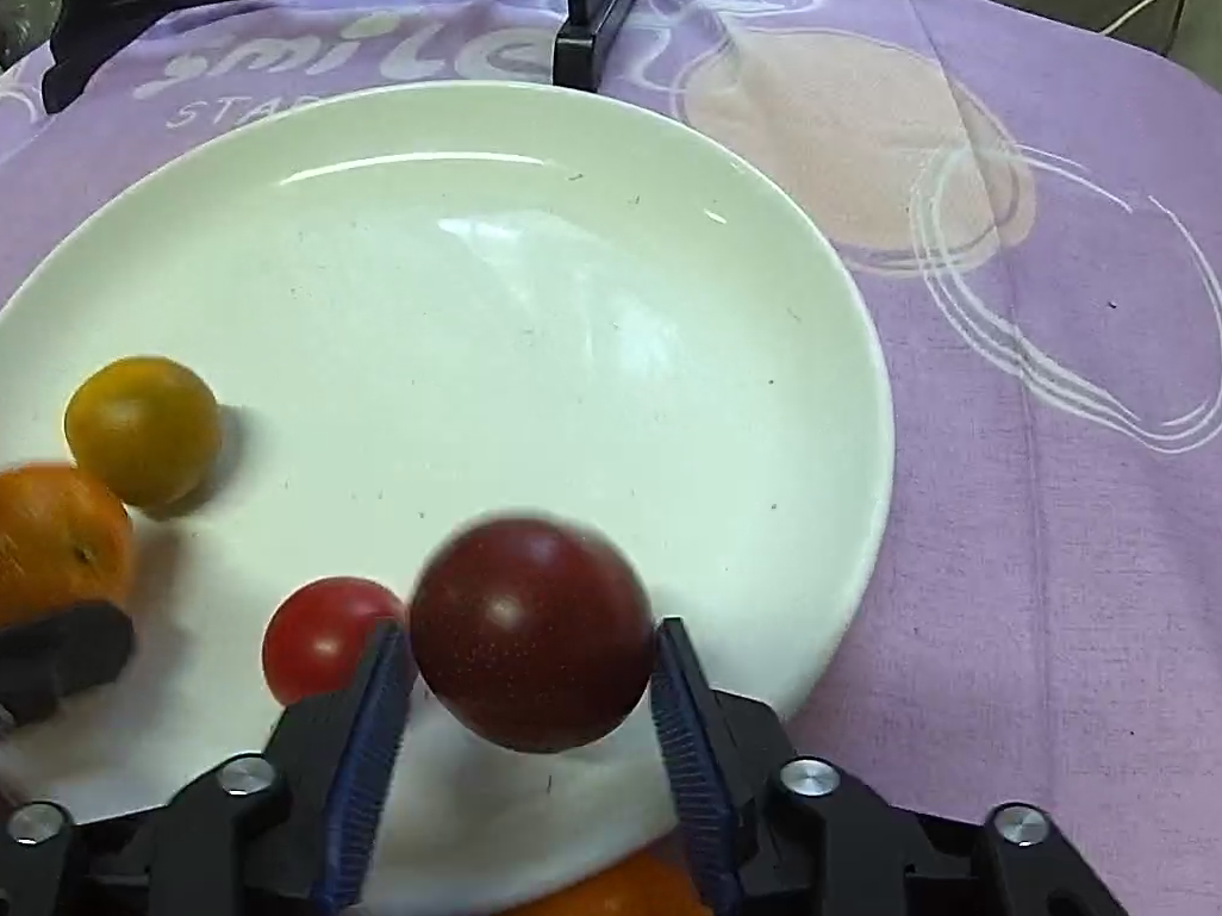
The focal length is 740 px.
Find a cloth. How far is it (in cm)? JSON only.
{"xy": [1124, 536], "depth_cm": 15.2}
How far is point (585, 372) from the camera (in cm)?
19.4
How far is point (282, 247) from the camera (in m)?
0.23
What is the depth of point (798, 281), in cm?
17.9
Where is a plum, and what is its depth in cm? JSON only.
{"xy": [531, 634], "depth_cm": 10.8}
